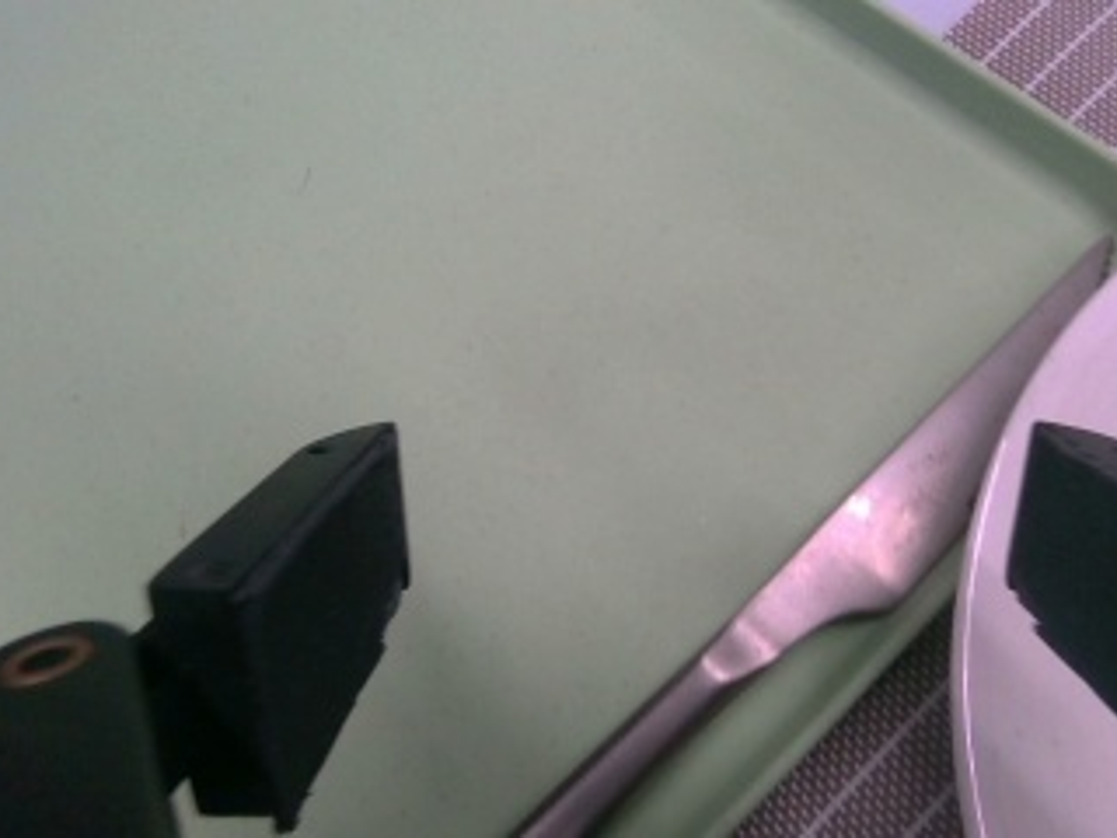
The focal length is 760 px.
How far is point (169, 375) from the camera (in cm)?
18.5
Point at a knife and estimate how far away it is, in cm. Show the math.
Position in the image: (856, 567)
Endpoints: (814, 537), (889, 610)
Apparent size = sqrt((889 - 814)^2 + (610 - 537)^2) = 105 px
Real size: about 2.0 cm
Distance = focal length * real size / apparent size = 760 * 2.0 / 105 = 14.5 cm
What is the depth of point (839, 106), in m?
0.187
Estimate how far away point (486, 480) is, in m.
0.168
